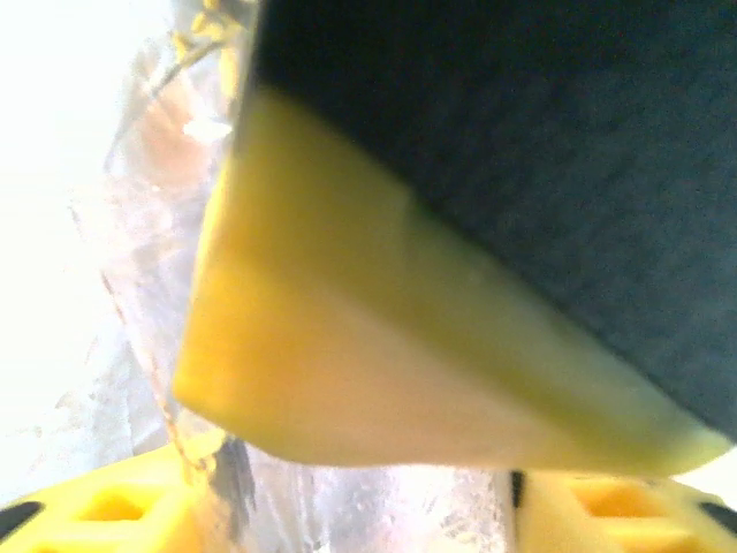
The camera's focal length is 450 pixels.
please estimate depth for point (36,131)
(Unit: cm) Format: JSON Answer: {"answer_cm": 24.7}
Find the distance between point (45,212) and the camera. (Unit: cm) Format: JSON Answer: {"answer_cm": 25.8}
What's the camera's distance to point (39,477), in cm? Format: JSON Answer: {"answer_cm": 27.9}
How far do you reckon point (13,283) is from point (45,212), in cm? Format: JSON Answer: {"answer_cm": 4.4}
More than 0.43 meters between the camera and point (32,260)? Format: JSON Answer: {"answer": false}
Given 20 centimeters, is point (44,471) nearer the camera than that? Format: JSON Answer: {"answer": false}
